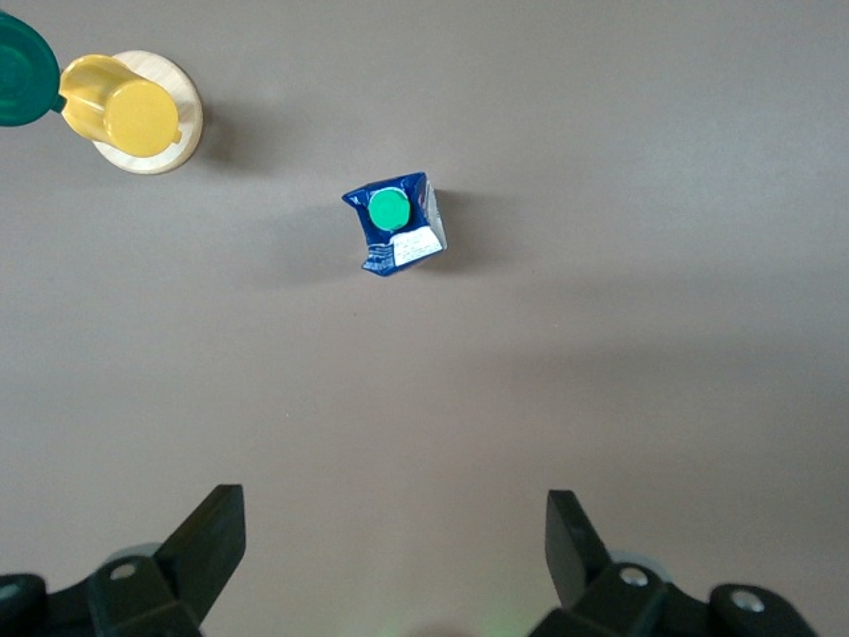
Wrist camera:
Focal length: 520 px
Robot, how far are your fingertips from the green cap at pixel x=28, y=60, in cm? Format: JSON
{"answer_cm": 40.6}

